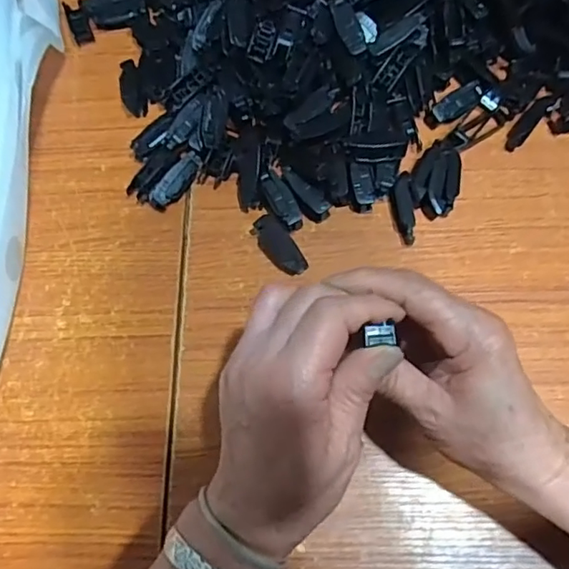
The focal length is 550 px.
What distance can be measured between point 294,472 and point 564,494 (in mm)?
136

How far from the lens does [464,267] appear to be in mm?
401

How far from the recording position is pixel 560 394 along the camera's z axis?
0.365 m

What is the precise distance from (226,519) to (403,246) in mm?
233

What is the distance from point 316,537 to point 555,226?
277 mm

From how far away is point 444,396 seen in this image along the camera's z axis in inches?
10.99

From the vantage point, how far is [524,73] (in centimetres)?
43.4

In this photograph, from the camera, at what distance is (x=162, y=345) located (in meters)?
0.391

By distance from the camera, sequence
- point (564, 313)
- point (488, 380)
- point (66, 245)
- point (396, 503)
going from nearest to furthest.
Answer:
point (488, 380), point (396, 503), point (564, 313), point (66, 245)

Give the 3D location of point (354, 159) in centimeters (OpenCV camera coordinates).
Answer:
(5.3, -9.4, 41.6)

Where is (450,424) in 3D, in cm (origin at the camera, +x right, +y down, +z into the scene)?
(8.3, 7.0, 27.7)

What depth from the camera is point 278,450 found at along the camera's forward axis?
9.67 inches

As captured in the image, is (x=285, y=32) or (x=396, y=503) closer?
(x=396, y=503)

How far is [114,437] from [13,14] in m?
0.367

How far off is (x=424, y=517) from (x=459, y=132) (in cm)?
28.0

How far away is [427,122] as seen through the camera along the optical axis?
17.43 inches

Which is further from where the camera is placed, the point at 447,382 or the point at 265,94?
the point at 265,94

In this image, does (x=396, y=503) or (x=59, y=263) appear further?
(x=59, y=263)

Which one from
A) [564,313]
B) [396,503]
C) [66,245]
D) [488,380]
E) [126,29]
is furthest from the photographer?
[126,29]

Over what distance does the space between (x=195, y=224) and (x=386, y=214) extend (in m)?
0.146

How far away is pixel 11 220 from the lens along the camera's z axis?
0.400 meters

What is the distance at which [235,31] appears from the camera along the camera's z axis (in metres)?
0.407

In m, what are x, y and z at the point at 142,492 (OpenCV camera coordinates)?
(-0.092, 0.135, 0.359)
